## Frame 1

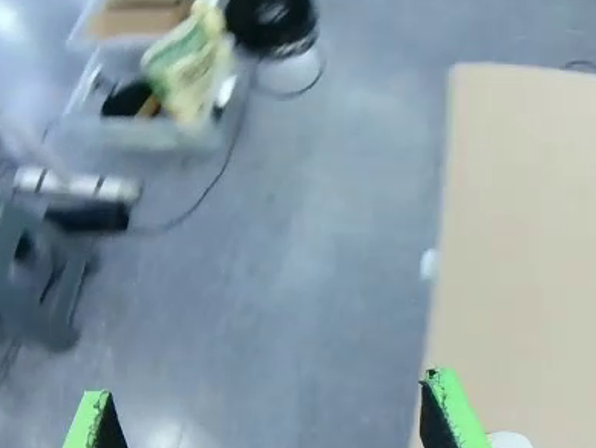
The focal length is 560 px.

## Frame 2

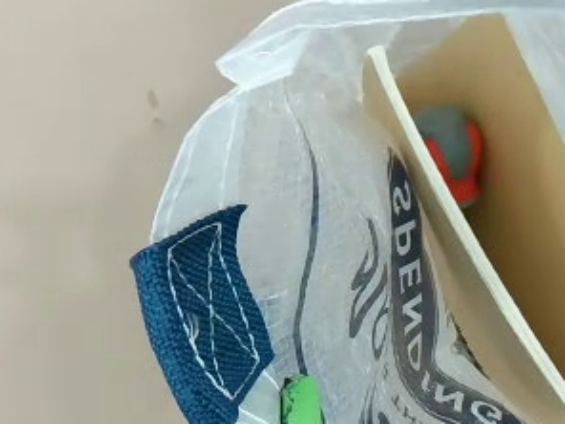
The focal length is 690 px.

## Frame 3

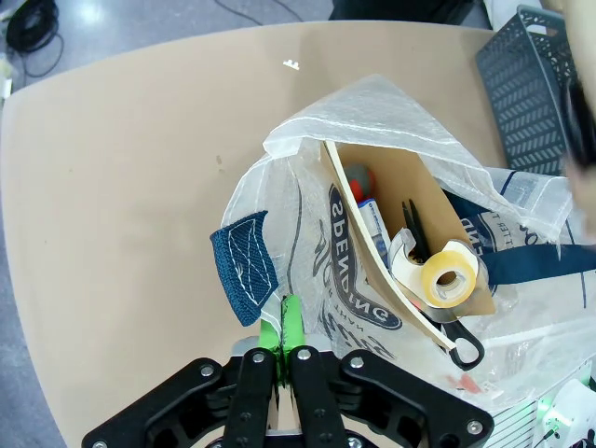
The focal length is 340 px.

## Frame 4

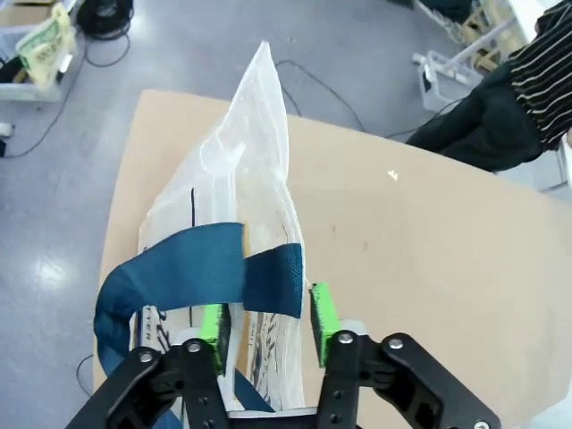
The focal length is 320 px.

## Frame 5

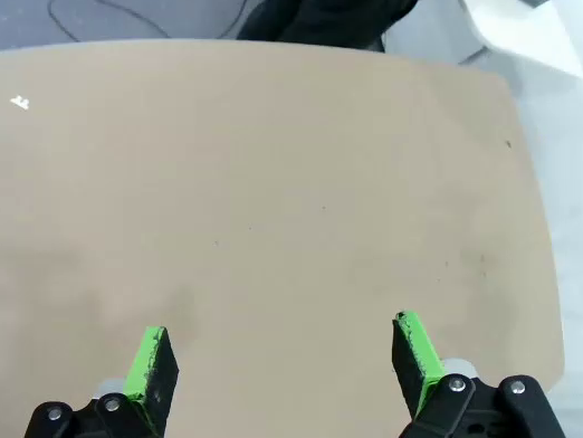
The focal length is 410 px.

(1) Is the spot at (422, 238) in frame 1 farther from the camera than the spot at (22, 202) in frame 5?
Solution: Yes.
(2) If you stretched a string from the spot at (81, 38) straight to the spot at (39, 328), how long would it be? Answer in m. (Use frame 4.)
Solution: 1.48 metres.
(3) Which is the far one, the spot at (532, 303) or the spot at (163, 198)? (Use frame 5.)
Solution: The spot at (532, 303).
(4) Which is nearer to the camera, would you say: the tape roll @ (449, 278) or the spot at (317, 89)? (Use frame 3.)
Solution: The tape roll @ (449, 278).
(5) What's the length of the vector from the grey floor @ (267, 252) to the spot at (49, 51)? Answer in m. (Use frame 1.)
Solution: 1.51 metres.
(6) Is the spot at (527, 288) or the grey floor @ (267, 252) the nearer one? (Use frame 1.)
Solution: The spot at (527, 288).
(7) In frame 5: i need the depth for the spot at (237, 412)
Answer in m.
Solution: 0.35 metres.
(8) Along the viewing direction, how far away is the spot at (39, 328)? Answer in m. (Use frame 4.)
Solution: 1.07 metres.
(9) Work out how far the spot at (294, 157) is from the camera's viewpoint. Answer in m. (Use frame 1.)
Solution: 1.68 metres.
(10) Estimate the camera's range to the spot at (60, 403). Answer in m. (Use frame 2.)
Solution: 0.36 metres.
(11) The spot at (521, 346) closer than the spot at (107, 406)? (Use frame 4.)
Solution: No.
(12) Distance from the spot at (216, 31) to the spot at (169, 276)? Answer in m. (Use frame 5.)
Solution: 1.34 metres.
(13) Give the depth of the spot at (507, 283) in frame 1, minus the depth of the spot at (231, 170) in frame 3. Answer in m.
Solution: 0.07 metres.
